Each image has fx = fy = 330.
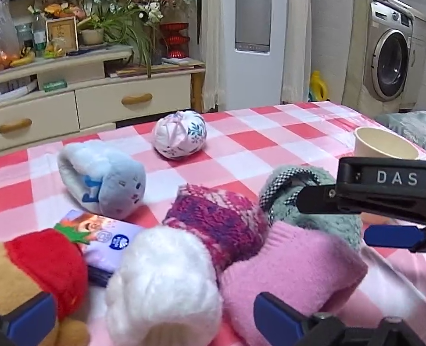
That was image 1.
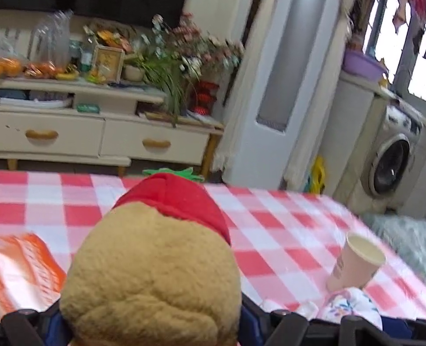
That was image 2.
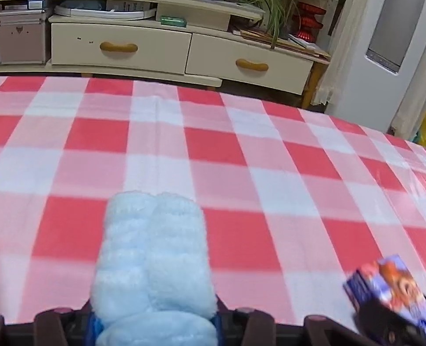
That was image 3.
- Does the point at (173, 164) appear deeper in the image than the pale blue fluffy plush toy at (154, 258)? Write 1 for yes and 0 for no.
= 1
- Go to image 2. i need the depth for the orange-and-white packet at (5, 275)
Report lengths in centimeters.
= 17.6
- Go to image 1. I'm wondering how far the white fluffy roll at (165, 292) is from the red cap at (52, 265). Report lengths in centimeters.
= 6.8
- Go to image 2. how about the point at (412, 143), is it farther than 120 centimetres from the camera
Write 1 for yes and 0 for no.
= 1
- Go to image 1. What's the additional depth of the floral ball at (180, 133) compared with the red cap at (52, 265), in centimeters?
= 20.6
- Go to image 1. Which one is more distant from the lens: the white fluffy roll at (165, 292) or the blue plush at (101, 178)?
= blue plush
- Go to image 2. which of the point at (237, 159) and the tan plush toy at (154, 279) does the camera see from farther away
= point at (237, 159)
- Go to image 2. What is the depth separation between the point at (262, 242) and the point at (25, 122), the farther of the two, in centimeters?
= 65.2
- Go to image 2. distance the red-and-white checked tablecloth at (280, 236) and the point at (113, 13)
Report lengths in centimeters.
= 129.6
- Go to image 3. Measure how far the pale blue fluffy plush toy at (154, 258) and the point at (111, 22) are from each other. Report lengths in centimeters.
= 116.0
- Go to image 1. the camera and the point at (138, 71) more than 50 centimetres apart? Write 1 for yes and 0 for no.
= 1
